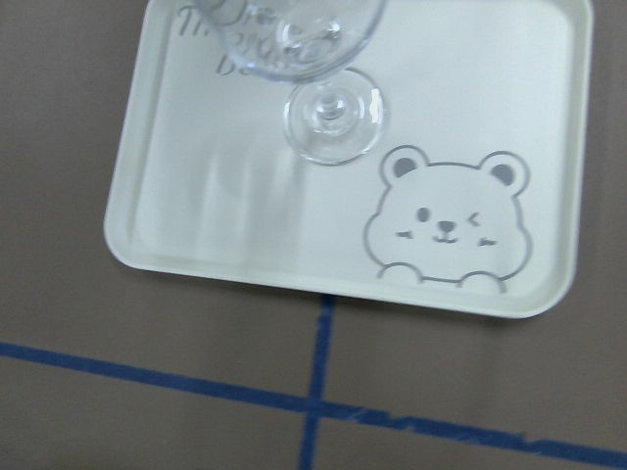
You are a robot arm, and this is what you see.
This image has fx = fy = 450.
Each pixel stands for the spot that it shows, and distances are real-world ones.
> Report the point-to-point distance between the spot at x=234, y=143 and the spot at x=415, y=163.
The distance from the spot at x=234, y=143 to the spot at x=415, y=163 is 13.0 cm.
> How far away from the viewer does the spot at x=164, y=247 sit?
The z-distance from the camera to the spot at x=164, y=247 is 32.4 cm.
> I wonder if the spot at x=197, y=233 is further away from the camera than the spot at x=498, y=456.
yes
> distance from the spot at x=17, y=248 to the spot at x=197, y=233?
The spot at x=17, y=248 and the spot at x=197, y=233 sit about 14.9 cm from each other.
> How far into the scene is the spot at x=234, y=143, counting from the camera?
The spot at x=234, y=143 sits 32.8 cm from the camera.
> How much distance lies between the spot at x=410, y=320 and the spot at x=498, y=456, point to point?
Measured in 3D, the distance from the spot at x=410, y=320 to the spot at x=498, y=456 is 9.4 cm.
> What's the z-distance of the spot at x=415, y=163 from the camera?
Seen from the camera, the spot at x=415, y=163 lies at a depth of 30.4 cm.
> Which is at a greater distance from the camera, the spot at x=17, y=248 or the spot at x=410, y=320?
Given the spot at x=17, y=248 and the spot at x=410, y=320, the farther one from the lens is the spot at x=17, y=248.
